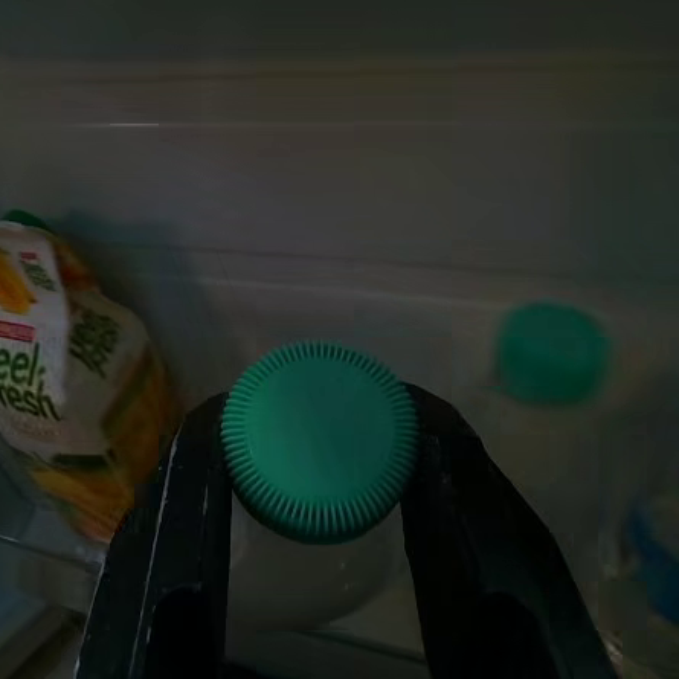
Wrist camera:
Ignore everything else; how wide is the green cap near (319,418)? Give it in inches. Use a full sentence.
The true width of the green cap near (319,418) is 1 inch.
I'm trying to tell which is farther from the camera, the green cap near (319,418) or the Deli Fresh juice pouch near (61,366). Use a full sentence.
Of the two, the green cap near (319,418) and the Deli Fresh juice pouch near (61,366), the farther is the Deli Fresh juice pouch.
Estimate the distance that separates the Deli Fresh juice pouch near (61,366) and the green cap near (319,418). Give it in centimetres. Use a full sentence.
The Deli Fresh juice pouch near (61,366) and the green cap near (319,418) are 21 centimetres apart.
